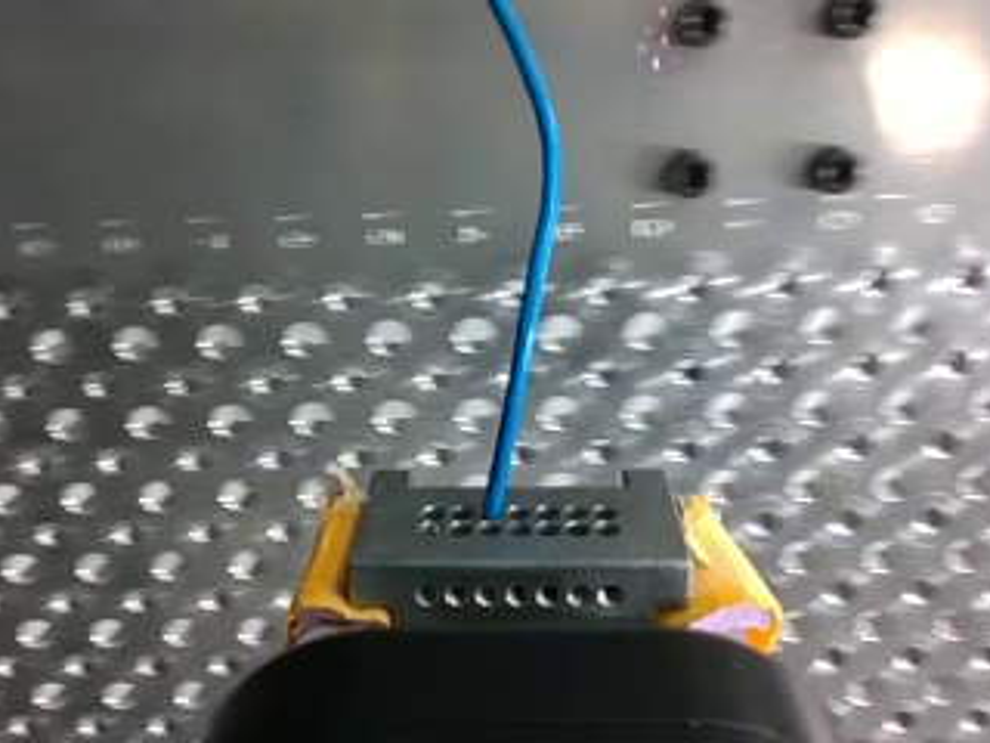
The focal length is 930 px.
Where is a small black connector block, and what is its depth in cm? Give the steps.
Position in the image: (576, 564)
Endpoints: (354, 549), (685, 549)
Apparent span = 685 - 354 = 331 px
Physical span ~ 4.1 cm
Depth = focal length * physical span / apparent span = 930 * 4.1 / 331 = 11.5 cm
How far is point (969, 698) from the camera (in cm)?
24.5
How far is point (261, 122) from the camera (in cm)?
20.1
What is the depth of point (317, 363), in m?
0.22
